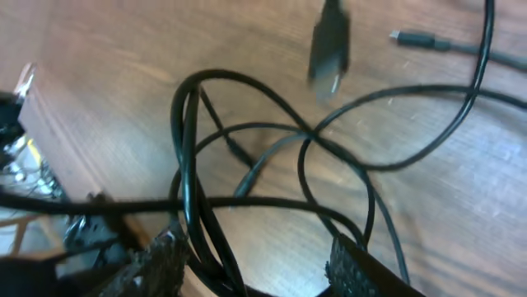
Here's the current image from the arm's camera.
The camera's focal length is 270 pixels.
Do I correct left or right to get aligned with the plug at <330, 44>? right
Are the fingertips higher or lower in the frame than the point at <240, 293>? higher
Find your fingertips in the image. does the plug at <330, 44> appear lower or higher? higher
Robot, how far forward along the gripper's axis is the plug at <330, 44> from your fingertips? 18.2 centimetres
